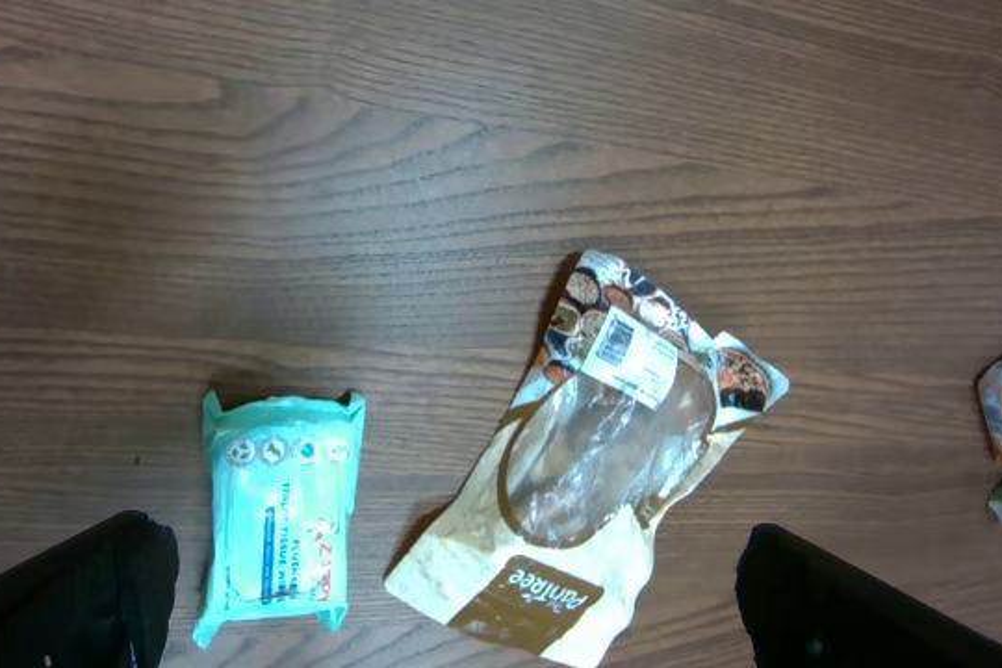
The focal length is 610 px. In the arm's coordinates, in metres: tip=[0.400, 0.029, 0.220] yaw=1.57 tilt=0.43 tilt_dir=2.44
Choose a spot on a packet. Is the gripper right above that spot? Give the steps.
Packet: pixel (286, 442)
Spot straight below the gripper: (324, 344)
Error right in the image ≈ -0.021 m
Error up in the image ≈ -0.044 m
Image right, in the arm's axes = (cos(yaw), sin(yaw)) = (cos(1.57), sin(1.57)) = (0.001, 1.000)
Image up, in the arm's axes = (-sin(yaw), cos(yaw)) = (-1.000, 0.001)
Move = error right × image right + error up × image up = -0.021 × (0.001, 1.000) + (-0.044) × (-1.000, 0.001) = (0.044, -0.021) m
New position = tip + move = (0.400, 0.029) + (0.044, -0.021) = (0.444, 0.008) m
Distance to move = √(0.044² + (-0.021)²) = 0.049 m
Lined up (within 0.02 m)? 0.049 ≥ 0.02, so no
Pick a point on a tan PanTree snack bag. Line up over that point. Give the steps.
Tan PanTree snack bag: pixel (526, 568)
Spot straight below the gripper: (324, 344)
Error right in the image ≈ 0.104 m
Error up in the image ≈ -0.124 m
Image right, in the arm's axes = (cos(yaw), sin(yaw)) = (cos(1.57), sin(1.57)) = (0.001, 1.000)
Image up, in the arm's axes = (-sin(yaw), cos(yaw)) = (-1.000, 0.001)
Move = error right × image right + error up × image up = 0.104 × (0.001, 1.000) + (-0.124) × (-1.000, 0.001) = (0.124, 0.104) m
New position = tip + move = (0.400, 0.029) + (0.124, 0.104) = (0.524, 0.133) m
Distance to move = √(0.124² + 0.104²) = 0.162 m
Lined up before moving (within 0.02 m)? 0.162 ≥ 0.02, so no
